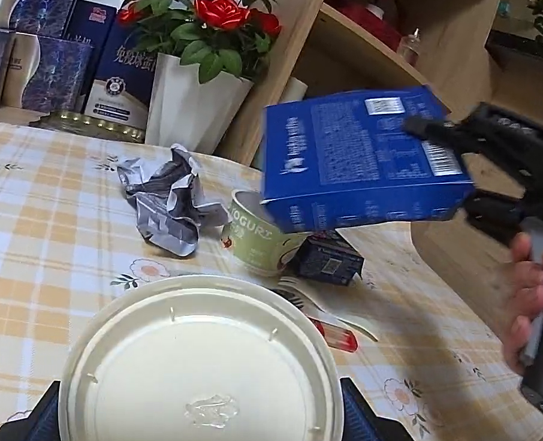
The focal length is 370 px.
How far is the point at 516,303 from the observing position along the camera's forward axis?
195 millimetres

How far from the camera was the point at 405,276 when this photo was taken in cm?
59.7

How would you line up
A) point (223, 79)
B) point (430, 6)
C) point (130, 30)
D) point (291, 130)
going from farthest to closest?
1. point (430, 6)
2. point (130, 30)
3. point (223, 79)
4. point (291, 130)

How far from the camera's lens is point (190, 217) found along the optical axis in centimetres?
31.4

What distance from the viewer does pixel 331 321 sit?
32.4 centimetres

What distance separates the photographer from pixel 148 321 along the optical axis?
0.10 metres

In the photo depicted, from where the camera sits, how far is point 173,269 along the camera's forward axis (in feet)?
0.91

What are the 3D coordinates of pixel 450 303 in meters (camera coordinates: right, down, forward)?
(0.334, 0.135, 0.609)

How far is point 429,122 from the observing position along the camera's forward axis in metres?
0.25

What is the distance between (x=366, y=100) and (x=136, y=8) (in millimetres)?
407

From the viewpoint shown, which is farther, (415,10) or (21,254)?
(415,10)

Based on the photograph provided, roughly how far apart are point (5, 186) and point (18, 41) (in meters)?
0.49

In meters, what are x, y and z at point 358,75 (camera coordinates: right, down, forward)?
(0.263, -0.424, 0.998)

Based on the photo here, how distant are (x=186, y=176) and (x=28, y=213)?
134mm

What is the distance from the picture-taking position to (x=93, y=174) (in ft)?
1.25

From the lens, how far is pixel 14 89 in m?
0.59

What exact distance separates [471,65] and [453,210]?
2.361 ft

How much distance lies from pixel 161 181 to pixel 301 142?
0.426 ft

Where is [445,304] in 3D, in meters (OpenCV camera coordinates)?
(0.309, 0.131, 0.583)

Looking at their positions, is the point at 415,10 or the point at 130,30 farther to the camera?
the point at 415,10

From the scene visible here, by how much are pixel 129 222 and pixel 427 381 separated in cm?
32.0

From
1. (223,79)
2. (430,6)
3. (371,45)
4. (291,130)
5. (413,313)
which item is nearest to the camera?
(291,130)
